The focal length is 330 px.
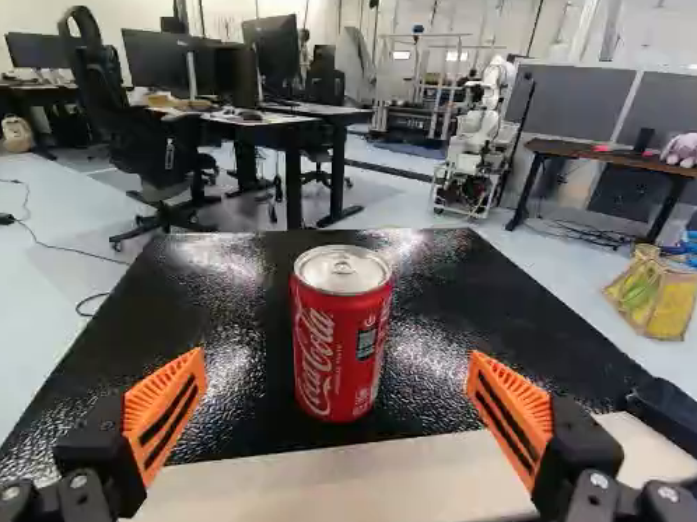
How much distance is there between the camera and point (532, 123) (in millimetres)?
3039

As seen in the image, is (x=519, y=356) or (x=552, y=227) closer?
(x=519, y=356)

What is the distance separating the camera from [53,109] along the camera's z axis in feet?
13.845

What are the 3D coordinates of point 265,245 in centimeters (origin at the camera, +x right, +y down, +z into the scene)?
(-11.3, -1.9, 45.3)

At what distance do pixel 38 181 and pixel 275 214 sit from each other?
246.2 cm

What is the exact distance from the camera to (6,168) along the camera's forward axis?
137.47 inches

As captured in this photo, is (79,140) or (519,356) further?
(79,140)

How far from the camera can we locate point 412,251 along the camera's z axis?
45.8cm

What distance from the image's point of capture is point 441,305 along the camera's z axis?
34.9 cm

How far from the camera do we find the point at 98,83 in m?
1.608

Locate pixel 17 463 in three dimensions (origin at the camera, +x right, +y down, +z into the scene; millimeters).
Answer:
(-199, 122, 179)

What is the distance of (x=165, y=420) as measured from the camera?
133 mm

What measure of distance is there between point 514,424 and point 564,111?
11.494 ft

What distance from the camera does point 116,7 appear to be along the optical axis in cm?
474.5

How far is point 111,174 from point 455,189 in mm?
3468

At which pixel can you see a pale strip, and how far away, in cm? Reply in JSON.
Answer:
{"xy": [294, 505], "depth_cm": 16.9}

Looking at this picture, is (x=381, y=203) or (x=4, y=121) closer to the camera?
(x=381, y=203)

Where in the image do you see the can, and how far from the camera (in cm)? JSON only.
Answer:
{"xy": [340, 344], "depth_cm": 18.1}

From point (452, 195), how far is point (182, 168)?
84.13 inches
